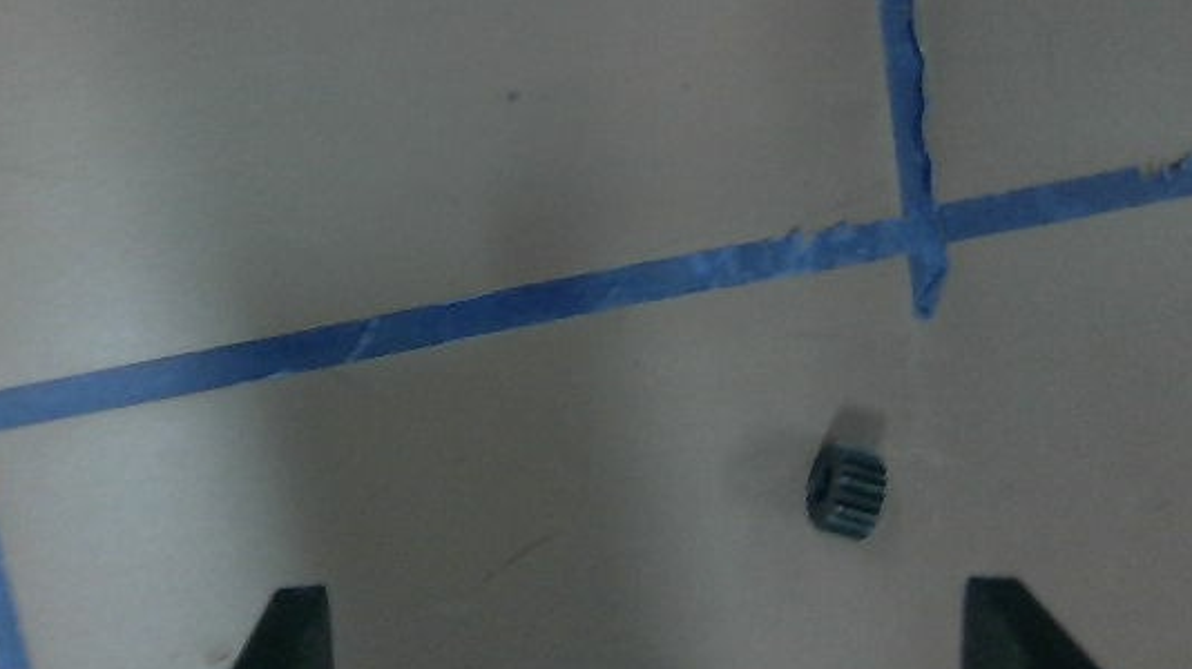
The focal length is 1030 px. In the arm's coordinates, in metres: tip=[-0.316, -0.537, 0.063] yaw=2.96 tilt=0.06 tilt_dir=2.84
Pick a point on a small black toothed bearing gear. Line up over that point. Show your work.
Small black toothed bearing gear: at (849, 476)
Spot straight below the gripper: (588, 417)
Gap right in the picture ≈ 0.064 m
Gap up in the picture ≈ -0.014 m
Picture right, in the arm's axes = (cos(yaw), sin(yaw)) = (cos(2.96), sin(2.96)) = (-0.984, 0.181)
Picture up, in the arm's axes = (-sin(yaw), cos(yaw)) = (-0.181, -0.984)
Move = gap right · picture right + gap up · picture up = 0.064 · (-0.984, 0.181) + (-0.014) · (-0.181, -0.984) = (-0.060, 0.025) m
Target = tip + move = (-0.316, -0.537) + (-0.060, 0.025) = (-0.376, -0.512) m
Length of the move = √((-0.060)² + 0.025²) = 0.065 m
Already lined up (within 0.02 m)? 0.065 ≥ 0.02, so no
